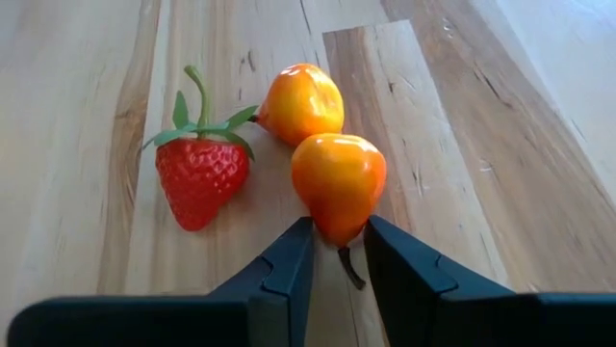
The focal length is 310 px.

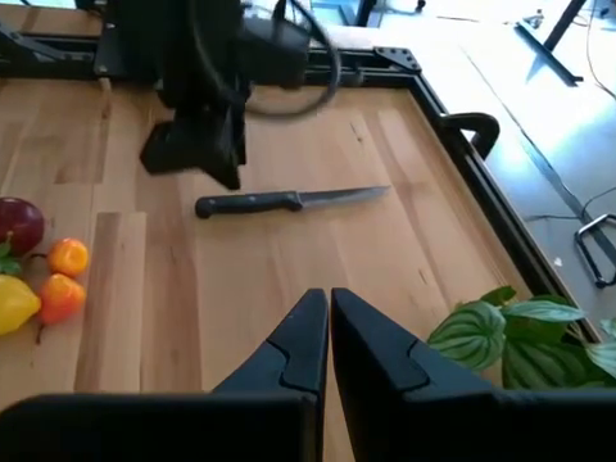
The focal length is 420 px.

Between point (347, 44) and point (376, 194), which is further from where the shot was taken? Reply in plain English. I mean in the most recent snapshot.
Point (347, 44) is farther.
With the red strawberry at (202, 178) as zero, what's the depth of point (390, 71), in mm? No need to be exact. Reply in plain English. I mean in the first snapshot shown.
Something like 39 mm.
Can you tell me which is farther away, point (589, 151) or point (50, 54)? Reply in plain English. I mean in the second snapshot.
Point (589, 151) is further.
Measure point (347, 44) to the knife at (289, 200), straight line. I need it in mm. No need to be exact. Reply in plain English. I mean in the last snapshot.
About 354 mm, straight-line.
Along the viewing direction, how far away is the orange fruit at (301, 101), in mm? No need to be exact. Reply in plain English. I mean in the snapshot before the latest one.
It's roughly 107 mm from the lens.
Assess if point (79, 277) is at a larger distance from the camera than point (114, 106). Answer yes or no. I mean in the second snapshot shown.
No
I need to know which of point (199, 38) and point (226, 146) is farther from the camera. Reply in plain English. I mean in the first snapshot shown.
Point (199, 38), by depth.
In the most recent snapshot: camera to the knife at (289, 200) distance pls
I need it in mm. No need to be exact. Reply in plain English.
I'd estimate 419 mm.
